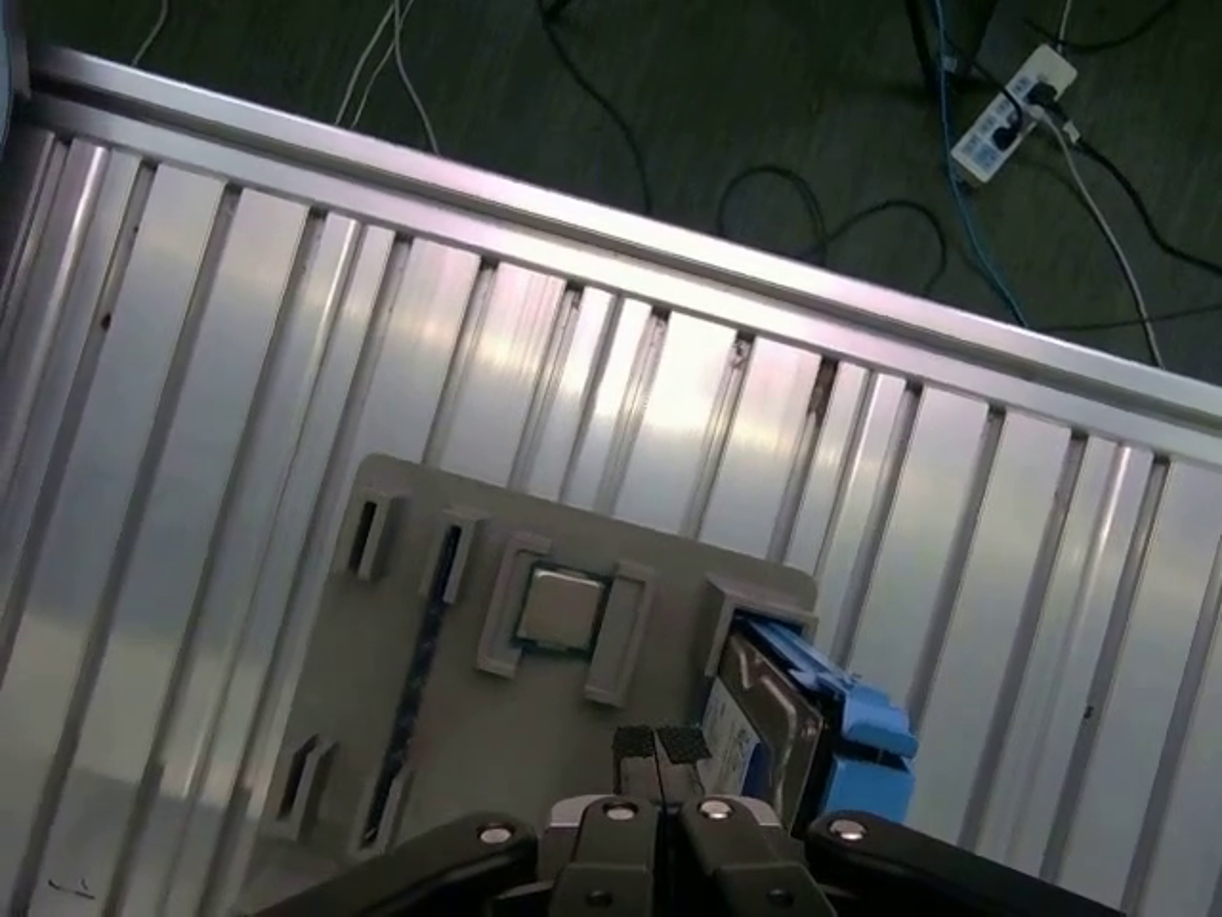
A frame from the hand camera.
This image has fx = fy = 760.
Is the square processor chip less than 0.074 m wide? Return a boolean.
True
To land on the grey fixture tray at (430, 554), should the disk move up or down on screen?
up
Is the grey fixture tray at (430, 554) positioned on the right or on the left of the disk, as seen in the image?
left
